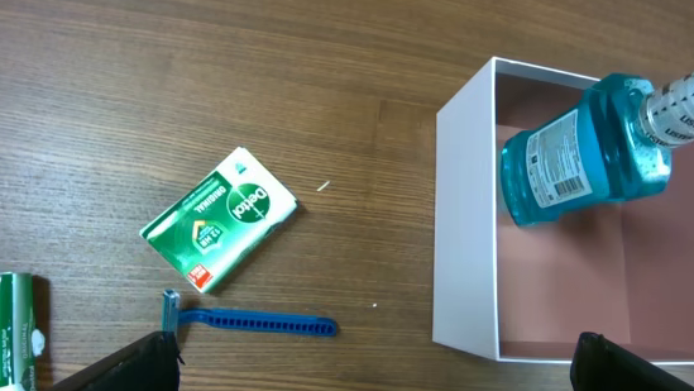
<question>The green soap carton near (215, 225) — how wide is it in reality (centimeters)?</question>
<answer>Just about 5 cm.</answer>
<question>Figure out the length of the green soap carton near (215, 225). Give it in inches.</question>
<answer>Around 3 in, longest side.</answer>
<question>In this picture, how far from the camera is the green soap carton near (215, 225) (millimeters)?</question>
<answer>Somewhere near 265 mm.</answer>
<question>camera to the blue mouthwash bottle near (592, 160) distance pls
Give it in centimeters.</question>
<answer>It's about 25 cm away.</answer>
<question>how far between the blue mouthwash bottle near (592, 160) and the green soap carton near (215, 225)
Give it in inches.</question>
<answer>My estimate is 10 in.</answer>
